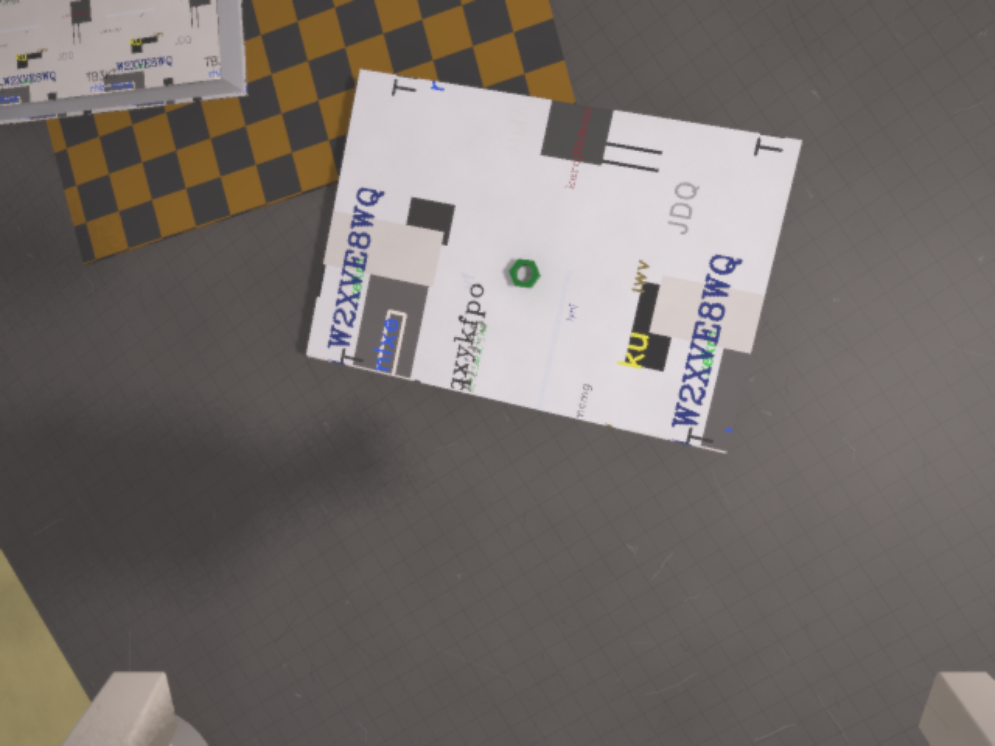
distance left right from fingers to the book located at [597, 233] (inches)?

Right 1.7 inches.

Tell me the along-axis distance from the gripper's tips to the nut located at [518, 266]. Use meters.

0.261 meters.

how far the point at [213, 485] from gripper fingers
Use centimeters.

35.2 centimeters.

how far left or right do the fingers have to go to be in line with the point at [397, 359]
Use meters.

Left 0.054 meters.

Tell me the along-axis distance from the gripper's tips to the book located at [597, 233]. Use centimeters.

26.6 centimeters.

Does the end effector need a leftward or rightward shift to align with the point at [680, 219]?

Right.

